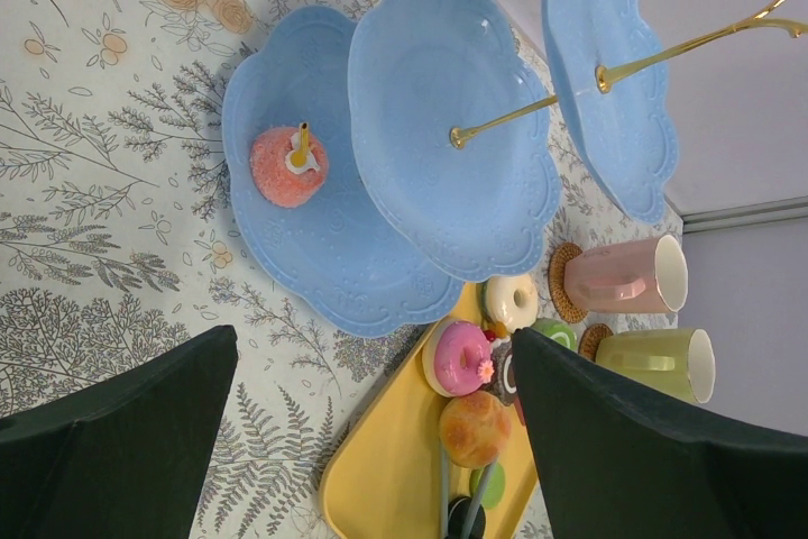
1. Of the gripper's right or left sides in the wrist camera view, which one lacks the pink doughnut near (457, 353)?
left
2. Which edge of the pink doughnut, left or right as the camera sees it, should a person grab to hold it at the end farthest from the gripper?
right
